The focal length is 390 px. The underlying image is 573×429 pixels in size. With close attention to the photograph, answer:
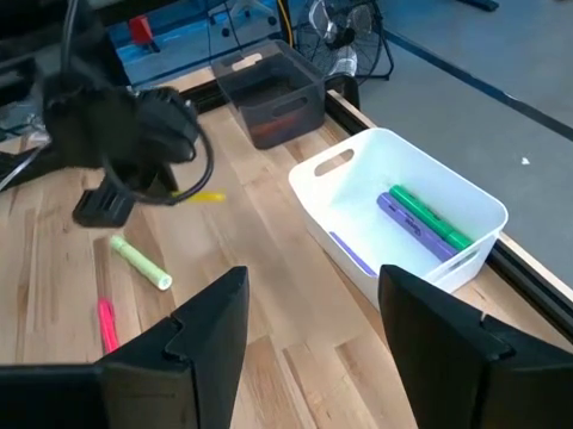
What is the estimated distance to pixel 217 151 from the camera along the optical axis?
0.629m

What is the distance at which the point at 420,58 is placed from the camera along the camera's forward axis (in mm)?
2424

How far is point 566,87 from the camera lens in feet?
6.480

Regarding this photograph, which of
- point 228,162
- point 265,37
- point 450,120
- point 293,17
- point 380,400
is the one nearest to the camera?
point 380,400

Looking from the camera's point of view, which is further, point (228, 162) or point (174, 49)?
point (174, 49)

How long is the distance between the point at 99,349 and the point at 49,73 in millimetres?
291

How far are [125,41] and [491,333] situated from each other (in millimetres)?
3735

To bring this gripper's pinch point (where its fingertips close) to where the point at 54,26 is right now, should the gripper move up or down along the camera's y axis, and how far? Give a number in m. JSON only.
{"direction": "up", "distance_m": 0.160}

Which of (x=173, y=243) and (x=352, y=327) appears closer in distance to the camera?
(x=352, y=327)

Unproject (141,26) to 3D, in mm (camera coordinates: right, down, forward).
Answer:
(-1213, -1573, 3180)

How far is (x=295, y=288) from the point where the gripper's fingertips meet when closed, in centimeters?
32.3

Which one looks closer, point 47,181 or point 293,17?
point 47,181

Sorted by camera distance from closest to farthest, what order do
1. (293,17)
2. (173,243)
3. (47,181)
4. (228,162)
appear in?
(173,243)
(228,162)
(47,181)
(293,17)

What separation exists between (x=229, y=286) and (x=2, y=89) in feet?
3.404

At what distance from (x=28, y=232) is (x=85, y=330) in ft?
0.765

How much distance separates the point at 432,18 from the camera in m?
2.792

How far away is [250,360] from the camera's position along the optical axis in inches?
14.87

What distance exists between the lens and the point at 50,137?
266mm

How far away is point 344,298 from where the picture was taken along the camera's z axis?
1.336 feet

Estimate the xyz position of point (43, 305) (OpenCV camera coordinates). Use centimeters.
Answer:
(-30.0, 11.3, 46.9)

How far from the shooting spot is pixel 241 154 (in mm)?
613

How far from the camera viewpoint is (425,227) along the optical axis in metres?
0.425

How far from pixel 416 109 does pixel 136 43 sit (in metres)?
2.458

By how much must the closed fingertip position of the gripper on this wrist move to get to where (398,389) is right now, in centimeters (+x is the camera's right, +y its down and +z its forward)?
(8.8, 13.5, 22.8)

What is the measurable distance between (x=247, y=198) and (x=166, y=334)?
1.561 ft

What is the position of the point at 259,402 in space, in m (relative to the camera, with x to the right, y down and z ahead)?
(-0.024, 0.171, 0.349)

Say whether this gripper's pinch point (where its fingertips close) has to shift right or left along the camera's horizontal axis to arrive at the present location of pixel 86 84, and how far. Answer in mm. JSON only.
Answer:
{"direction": "left", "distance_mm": 152}
